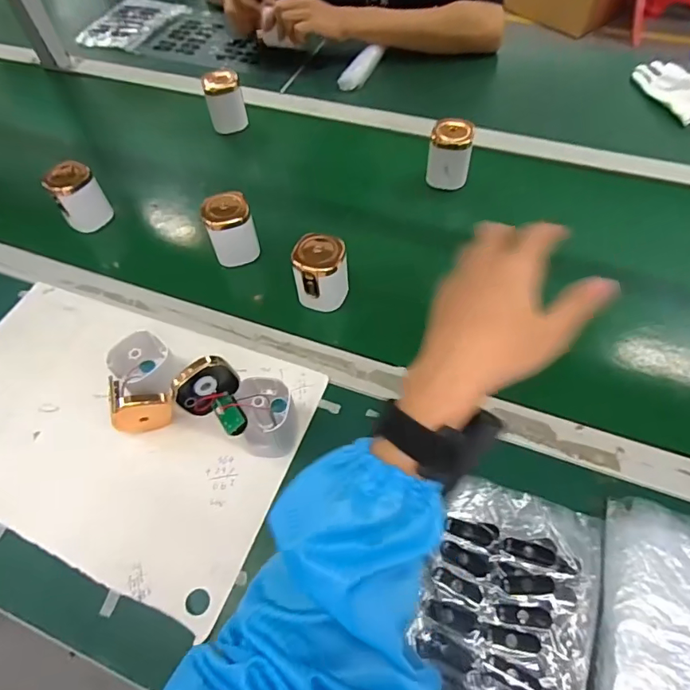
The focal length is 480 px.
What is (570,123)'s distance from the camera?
0.81m

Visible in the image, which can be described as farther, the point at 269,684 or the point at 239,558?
the point at 239,558

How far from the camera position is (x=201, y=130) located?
809 millimetres

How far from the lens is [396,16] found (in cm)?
81.5

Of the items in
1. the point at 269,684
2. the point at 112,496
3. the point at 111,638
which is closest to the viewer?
the point at 269,684

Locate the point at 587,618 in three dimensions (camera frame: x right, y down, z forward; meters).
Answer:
(0.186, 0.209, 0.369)

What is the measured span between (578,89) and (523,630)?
2.835ft

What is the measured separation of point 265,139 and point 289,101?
7.4 cm

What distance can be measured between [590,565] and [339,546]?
0.787ft

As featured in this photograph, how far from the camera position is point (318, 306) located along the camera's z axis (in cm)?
56.0

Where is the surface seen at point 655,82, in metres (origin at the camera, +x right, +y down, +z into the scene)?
(0.514, -0.435, 0.799)

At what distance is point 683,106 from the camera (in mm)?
757

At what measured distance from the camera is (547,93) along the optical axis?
2.863 feet

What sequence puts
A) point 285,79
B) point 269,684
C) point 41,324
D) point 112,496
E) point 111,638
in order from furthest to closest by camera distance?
point 285,79
point 41,324
point 112,496
point 111,638
point 269,684

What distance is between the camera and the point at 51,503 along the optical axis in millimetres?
452

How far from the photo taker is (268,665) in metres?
0.28

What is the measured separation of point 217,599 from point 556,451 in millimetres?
329

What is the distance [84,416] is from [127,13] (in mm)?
931

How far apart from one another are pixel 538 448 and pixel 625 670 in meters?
0.18

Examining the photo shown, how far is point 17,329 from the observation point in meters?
0.56

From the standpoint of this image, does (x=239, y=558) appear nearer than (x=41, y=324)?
Yes

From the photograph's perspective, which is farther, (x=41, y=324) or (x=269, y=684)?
(x=41, y=324)

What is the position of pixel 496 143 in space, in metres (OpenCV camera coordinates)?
(0.222, -0.295, 0.704)
